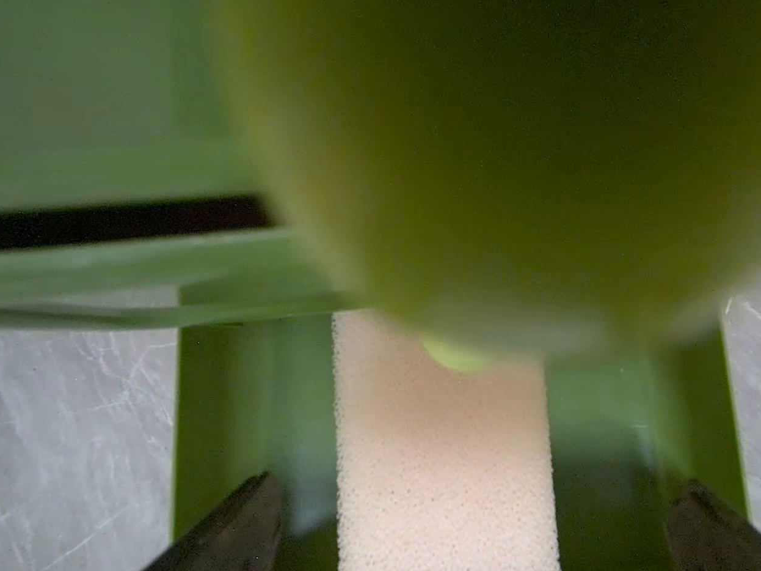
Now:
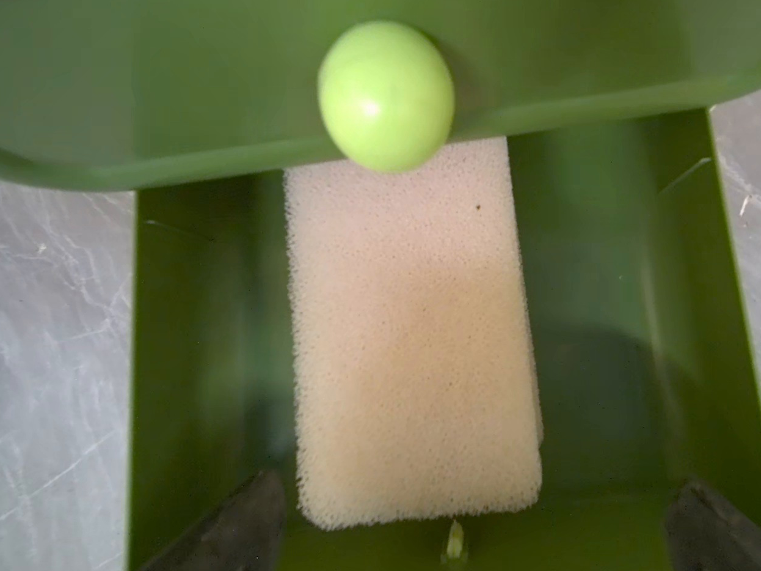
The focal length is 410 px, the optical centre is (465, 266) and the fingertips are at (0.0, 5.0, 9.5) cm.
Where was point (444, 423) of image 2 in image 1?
[475, 536]
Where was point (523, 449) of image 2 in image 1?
[545, 560]
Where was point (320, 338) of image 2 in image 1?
[362, 452]
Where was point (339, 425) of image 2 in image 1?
[378, 536]
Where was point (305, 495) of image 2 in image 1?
out of view
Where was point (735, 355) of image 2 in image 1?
[720, 441]
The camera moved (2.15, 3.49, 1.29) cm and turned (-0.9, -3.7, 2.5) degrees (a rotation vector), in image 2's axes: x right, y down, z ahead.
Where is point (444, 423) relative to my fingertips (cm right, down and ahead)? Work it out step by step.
Same point in image 1: (475, 536)
Lens distortion: small, but non-square pixels can throw off triangulation
Estimated depth ≈ 12.0 cm
Right of the camera ≈ -0.6 cm
Down from the camera ≈ 4.3 cm
Offset = (right, down, depth) - fingertips = (-0.6, 4.3, 12.0) - (0.0, 5.0, 9.5) = (-0.6, -0.7, 2.5) cm
Between the fingers? no
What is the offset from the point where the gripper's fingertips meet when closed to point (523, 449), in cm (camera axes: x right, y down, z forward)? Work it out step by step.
Same point in image 1: (545, 560)
Lens distortion: small, but non-square pixels can throw off triangulation
Estimated depth ≈ 12.1 cm
Right of the camera ≈ 1.7 cm
Down from the camera ≈ 5.0 cm
Offset = (right, down, depth) - fingertips = (1.7, 5.0, 12.1) - (0.0, 5.0, 9.5) = (1.7, 0.0, 2.6) cm
Between the fingers? no
